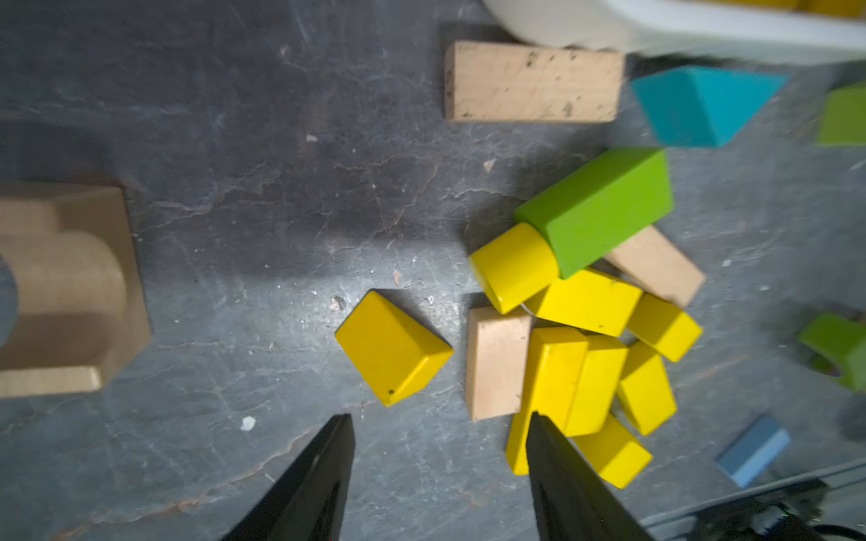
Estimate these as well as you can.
(1) After turning this image 90 degrees to the left, is the green block @ column 611, row 198 in the bottom or top half?
Solution: top
(2) If the yellow brick @ column 663, row 325 is towed to the left on screen, is it being pulled toward the yellow block @ column 515, row 265?
Solution: yes
(3) To move the yellow block @ column 515, row 265 onto the spot of the yellow brick @ column 663, row 325 by the shortest path, which way does it go in the image, right or left?
Solution: right
